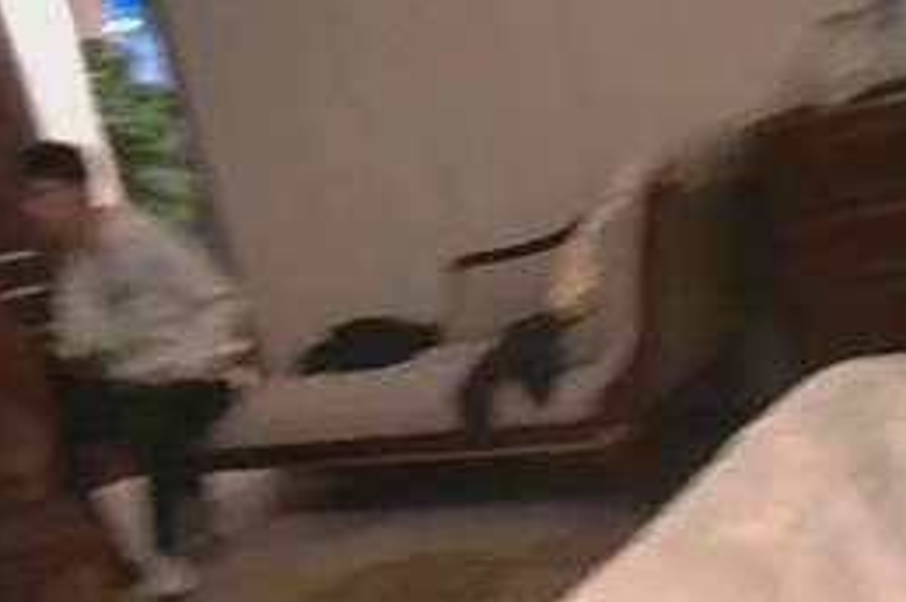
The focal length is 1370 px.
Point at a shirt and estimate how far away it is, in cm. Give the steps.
Location: (148, 306)
Edge pixels: (150, 218), (150, 379)
Size in the image = 379 - 218 = 161 px
True size: about 45.9 cm
Depth = focal length * true size / size in the image = 1370 * 45.9 / 161 = 390.6 cm
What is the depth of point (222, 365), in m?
4.084
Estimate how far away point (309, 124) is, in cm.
450.8
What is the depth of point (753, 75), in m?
3.698
